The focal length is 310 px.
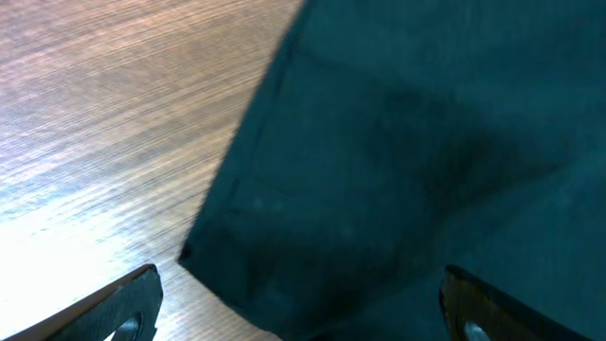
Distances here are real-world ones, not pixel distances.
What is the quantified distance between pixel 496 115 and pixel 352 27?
3.69 inches

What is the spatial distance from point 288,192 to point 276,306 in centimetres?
5.1

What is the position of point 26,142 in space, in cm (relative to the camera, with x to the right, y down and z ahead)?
(-11.8, -1.2, 12.9)

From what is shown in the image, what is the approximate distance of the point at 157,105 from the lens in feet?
0.464

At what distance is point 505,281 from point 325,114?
0.128 m

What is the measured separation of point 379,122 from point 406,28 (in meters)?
0.058

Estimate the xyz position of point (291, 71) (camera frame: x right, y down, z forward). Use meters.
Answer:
(-0.006, -0.050, 0.155)

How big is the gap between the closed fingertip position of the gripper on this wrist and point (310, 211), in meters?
0.053

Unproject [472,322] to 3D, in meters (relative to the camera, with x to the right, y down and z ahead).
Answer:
(0.044, 0.039, 0.079)

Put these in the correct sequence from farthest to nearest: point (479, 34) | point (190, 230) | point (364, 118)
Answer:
point (479, 34) → point (364, 118) → point (190, 230)

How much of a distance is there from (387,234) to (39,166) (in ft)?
0.521

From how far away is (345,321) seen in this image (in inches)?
5.58

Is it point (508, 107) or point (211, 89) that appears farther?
point (508, 107)

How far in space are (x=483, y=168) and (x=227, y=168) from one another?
13.4 centimetres

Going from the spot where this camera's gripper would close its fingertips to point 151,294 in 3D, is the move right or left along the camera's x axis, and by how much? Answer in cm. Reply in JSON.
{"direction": "left", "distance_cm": 4.4}

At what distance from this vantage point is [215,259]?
0.446ft

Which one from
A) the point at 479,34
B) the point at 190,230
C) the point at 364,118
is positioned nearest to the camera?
the point at 190,230

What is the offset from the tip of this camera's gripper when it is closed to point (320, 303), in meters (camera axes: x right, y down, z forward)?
(0.009, 0.027, 0.046)

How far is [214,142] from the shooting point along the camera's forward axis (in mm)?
143

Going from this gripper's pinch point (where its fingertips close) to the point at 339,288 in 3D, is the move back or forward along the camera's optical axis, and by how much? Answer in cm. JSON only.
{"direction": "forward", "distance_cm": 4.8}

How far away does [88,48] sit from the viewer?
139mm

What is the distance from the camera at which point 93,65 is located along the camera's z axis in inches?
5.46

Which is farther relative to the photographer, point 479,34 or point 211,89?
point 479,34

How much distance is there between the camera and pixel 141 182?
0.135 meters

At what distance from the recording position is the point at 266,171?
0.145 metres

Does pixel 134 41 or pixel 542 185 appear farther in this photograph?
pixel 542 185

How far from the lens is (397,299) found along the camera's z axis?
0.147m
